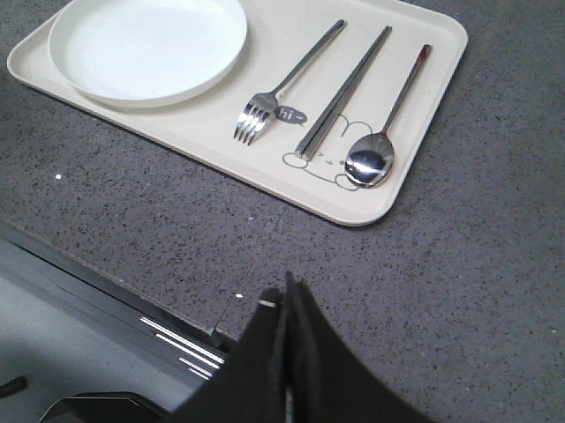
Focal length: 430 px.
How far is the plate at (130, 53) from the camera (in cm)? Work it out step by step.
Physical span ≈ 17.3 cm
Edge pixels: (49, 53), (238, 53)
Span in pixels = 238 - 49 = 189 px
Distance = focal length * physical span / span in pixels = 430 * 17.3 / 189 = 39.4 cm
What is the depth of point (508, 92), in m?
0.40
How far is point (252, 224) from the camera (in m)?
0.33
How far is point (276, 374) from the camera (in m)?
0.07
